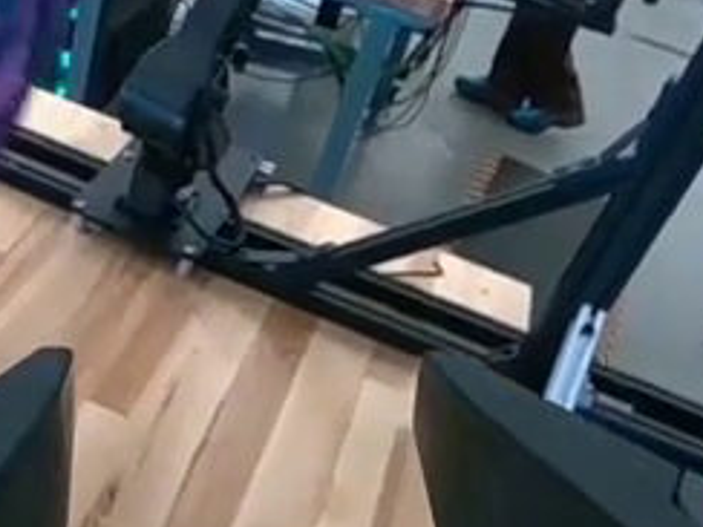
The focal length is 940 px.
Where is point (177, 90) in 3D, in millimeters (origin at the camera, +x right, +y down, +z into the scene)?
(-140, -138, 730)

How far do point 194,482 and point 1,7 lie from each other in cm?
35.8

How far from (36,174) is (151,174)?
0.406ft

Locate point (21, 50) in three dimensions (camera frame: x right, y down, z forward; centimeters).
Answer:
(-16.6, -10.8, 44.6)

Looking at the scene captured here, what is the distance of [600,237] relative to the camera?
75.8 centimetres

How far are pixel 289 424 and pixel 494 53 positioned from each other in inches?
119.88

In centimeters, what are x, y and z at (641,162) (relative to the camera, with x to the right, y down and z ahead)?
(20.2, -7.3, 71.3)

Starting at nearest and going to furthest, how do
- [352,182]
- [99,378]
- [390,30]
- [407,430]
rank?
[99,378]
[407,430]
[390,30]
[352,182]

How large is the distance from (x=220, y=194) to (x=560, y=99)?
2.806 m

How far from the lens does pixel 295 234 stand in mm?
914

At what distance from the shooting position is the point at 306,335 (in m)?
0.816

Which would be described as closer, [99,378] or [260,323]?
[99,378]

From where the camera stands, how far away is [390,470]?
727mm

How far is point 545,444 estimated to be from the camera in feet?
0.277

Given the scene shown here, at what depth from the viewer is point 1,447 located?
7.4cm

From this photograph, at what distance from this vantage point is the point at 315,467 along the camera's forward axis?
70.0 centimetres

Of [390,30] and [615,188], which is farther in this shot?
[390,30]

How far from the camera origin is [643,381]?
88.4cm

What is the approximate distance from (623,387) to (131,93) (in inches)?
19.48

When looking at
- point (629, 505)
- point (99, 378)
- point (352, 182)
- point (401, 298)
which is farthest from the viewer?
point (352, 182)

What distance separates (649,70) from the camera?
434.5cm

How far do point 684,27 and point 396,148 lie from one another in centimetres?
215.2
